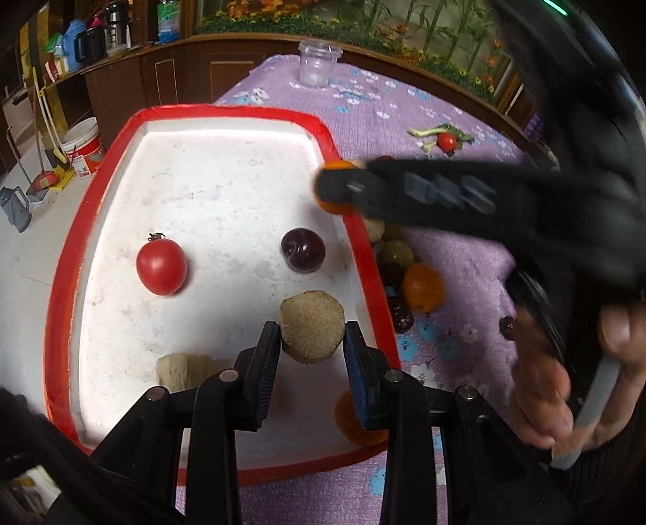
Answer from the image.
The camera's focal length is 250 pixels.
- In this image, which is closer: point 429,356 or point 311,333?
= point 311,333
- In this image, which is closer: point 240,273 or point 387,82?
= point 240,273
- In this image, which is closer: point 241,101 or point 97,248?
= point 97,248
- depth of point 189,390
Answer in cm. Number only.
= 7.2
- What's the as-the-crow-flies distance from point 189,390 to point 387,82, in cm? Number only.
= 68.1
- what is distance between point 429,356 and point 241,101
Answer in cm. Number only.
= 35.7
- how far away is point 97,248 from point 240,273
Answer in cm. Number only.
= 11.7
